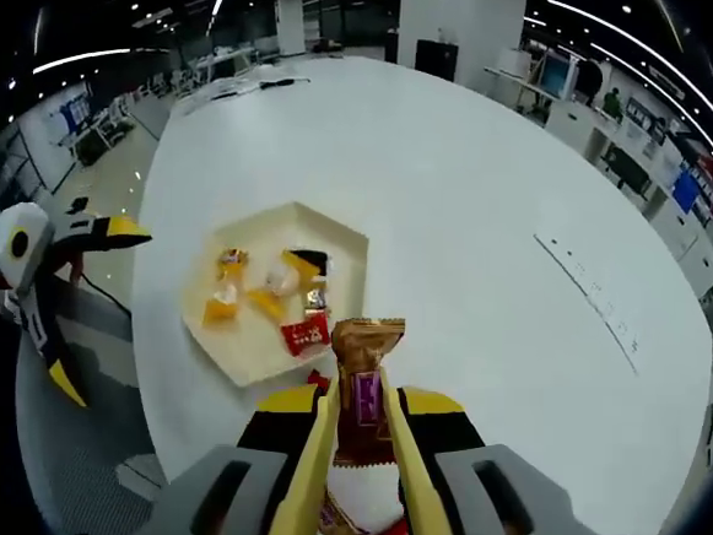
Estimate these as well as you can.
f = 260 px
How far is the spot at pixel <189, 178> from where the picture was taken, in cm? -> Around 43.0cm.
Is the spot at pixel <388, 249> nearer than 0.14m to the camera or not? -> No
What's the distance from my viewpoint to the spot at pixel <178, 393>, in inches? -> I'd estimate 8.0in.
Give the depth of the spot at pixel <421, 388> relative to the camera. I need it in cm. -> 21.6cm from the camera.
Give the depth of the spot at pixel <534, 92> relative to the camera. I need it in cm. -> Depth: 232.2cm.
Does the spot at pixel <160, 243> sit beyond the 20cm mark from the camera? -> Yes
